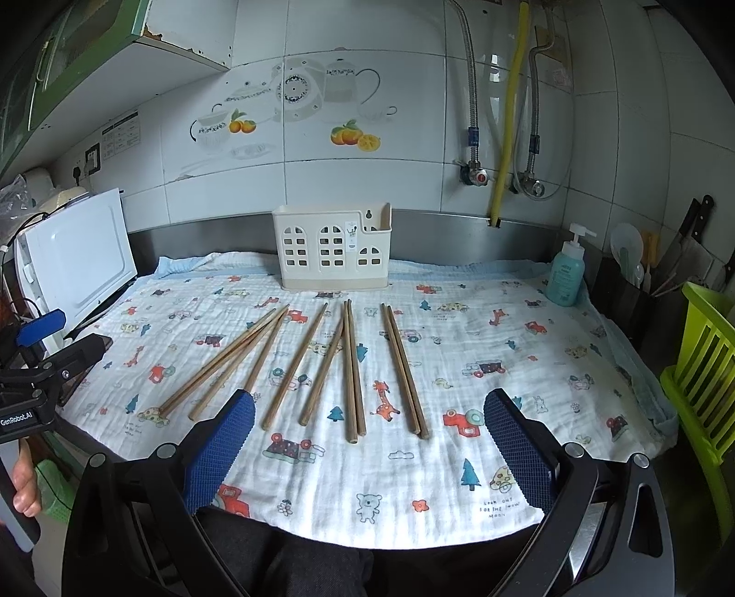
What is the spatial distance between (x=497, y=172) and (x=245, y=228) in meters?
0.567

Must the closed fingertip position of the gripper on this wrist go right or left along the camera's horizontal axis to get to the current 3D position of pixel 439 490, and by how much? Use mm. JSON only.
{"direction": "right", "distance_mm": 60}

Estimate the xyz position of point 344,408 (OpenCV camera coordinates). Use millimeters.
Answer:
(-23, 98, 276)

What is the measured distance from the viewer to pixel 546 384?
292 millimetres

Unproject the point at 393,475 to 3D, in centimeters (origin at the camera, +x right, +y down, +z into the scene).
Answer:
(2.3, 13.9, 21.1)

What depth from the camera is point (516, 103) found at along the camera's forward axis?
42.0 cm

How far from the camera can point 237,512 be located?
16.9 cm

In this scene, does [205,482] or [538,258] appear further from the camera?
[538,258]

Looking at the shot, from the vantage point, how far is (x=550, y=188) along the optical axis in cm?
51.4

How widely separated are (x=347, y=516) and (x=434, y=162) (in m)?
0.597

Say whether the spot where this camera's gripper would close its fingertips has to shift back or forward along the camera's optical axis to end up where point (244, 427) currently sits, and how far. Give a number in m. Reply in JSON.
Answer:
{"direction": "back", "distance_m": 0.032}

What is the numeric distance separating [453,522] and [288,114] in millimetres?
678

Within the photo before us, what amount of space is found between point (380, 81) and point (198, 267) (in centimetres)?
57.0

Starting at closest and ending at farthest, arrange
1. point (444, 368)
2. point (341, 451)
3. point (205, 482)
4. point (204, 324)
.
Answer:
point (205, 482) → point (341, 451) → point (444, 368) → point (204, 324)

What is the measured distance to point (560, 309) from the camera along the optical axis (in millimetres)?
446

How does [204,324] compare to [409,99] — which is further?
[409,99]

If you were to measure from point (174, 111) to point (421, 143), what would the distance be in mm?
583

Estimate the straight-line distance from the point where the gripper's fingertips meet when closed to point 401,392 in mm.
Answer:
179

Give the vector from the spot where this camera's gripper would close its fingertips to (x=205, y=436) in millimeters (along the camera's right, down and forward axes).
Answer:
(-51, 2, -57)

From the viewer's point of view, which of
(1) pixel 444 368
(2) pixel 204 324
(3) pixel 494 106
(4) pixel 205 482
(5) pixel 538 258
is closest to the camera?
(4) pixel 205 482

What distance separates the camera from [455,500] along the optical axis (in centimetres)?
18.7

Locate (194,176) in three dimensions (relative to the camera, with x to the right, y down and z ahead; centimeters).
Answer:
(-40.3, -31.9, 51.5)

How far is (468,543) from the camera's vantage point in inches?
6.18

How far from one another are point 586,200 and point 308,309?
63.0cm

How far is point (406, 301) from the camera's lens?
1.517 feet

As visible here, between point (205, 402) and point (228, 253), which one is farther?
point (228, 253)

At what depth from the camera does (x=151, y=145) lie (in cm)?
45.7
